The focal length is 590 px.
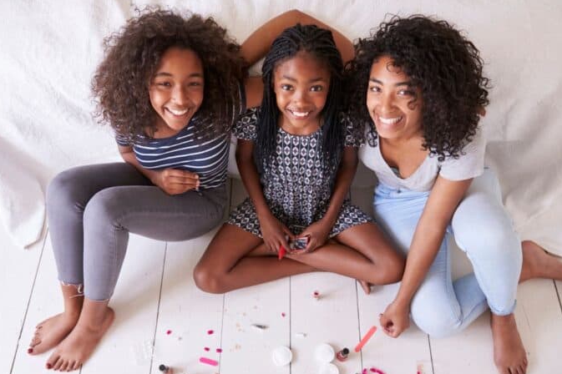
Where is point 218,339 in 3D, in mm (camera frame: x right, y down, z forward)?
(-143, 348, 1351)

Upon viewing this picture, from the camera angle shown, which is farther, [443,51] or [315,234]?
[315,234]

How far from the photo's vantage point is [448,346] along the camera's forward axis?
1331mm

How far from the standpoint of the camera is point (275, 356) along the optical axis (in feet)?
4.31

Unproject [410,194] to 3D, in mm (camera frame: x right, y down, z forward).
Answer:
(299, 18, 1373)

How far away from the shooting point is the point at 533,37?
1.33 meters

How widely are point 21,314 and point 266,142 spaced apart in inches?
28.3

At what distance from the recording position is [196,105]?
1188 millimetres

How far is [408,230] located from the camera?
4.52 ft

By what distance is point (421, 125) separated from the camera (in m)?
1.17

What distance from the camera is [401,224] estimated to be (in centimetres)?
139

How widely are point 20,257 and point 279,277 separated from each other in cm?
66

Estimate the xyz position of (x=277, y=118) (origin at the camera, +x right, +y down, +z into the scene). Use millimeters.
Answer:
(-7, -145, 1267)

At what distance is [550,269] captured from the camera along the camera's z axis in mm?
1401

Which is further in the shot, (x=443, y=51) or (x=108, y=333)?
(x=108, y=333)

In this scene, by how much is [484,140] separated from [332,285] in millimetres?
495

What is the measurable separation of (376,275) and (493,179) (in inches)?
13.6

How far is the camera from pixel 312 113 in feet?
3.91

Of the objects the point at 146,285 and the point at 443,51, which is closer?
the point at 443,51

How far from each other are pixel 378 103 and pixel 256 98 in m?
0.28

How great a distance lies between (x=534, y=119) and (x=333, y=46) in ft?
1.79
